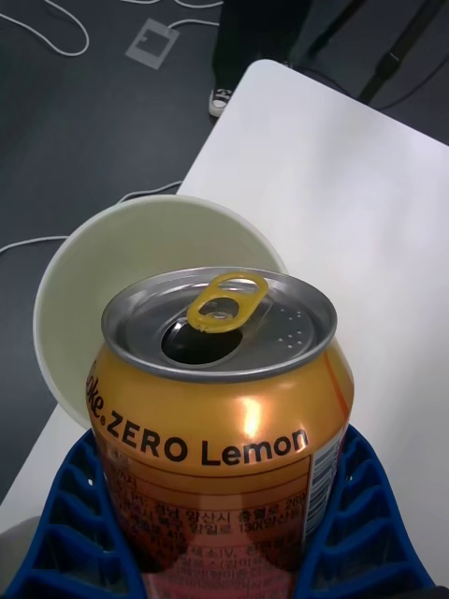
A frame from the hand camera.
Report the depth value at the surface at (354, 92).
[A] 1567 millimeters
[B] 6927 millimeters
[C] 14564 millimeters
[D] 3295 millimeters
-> [A]
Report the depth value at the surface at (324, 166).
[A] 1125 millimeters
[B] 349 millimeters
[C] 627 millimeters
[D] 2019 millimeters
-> [C]
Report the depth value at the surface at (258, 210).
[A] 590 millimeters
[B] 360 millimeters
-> [A]
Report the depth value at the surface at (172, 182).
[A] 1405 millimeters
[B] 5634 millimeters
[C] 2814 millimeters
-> [A]
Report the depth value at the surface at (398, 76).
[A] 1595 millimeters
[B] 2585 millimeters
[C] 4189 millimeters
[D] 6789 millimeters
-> [A]
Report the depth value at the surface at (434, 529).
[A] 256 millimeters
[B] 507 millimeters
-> [B]
